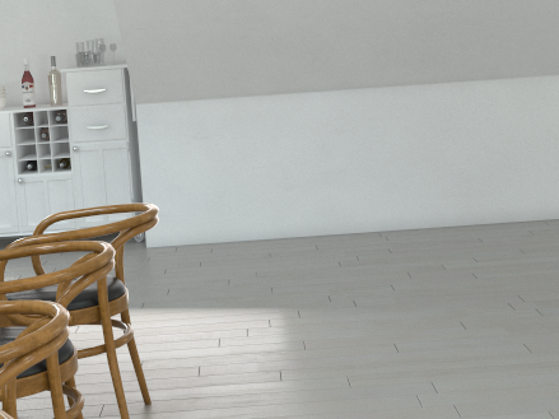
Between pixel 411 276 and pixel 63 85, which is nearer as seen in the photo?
pixel 411 276

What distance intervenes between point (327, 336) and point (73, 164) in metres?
3.00

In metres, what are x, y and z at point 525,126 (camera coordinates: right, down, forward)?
(1.54, -0.52, 7.12)

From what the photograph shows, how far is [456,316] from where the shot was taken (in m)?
5.01

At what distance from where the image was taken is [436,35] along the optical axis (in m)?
6.60

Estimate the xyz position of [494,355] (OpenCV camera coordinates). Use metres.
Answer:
(0.82, 0.55, 4.39)

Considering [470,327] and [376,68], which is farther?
[376,68]

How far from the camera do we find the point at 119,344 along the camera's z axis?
372 centimetres

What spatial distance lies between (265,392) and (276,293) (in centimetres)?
156

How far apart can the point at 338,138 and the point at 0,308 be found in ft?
15.4

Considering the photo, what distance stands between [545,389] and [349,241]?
3.01 metres

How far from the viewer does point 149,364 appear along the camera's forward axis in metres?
4.57

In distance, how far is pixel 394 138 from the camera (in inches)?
279

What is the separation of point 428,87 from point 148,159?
181 cm

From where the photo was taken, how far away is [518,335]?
4.65m

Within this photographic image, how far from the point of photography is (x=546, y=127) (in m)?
7.12

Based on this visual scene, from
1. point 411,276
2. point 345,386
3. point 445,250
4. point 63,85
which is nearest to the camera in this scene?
point 345,386

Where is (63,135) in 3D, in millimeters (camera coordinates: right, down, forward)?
(-1494, -509, 7736)

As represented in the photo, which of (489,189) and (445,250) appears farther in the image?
(489,189)

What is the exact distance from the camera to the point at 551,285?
5455 mm

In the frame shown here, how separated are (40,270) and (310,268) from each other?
2401 millimetres

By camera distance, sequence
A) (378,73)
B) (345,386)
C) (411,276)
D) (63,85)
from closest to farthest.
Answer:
(345,386), (411,276), (378,73), (63,85)

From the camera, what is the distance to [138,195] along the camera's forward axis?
7709 millimetres
